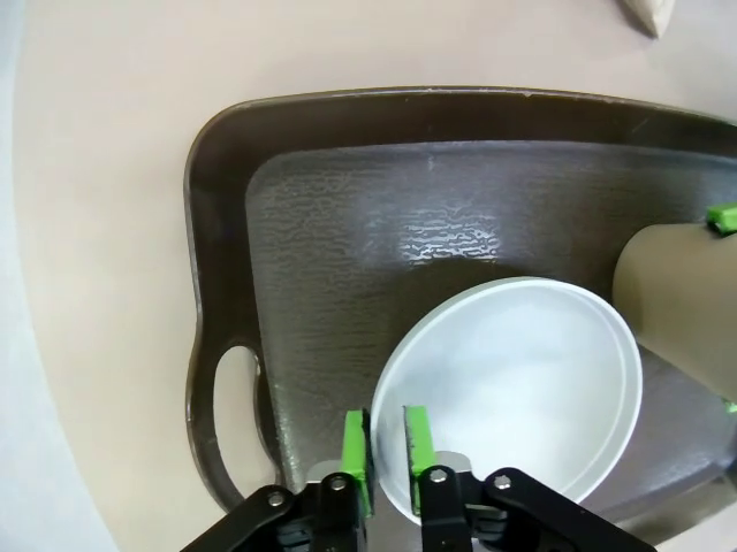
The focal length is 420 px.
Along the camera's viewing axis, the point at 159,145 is 164 millimetres out.
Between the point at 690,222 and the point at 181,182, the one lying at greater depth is the point at 690,222.
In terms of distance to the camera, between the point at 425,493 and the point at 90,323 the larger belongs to the point at 90,323.
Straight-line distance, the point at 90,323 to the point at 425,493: 171 millimetres.
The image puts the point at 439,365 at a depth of 165 millimetres.
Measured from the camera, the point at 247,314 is 184 millimetres away.
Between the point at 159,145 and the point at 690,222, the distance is 296 millimetres.
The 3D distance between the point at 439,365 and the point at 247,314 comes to 88 millimetres.
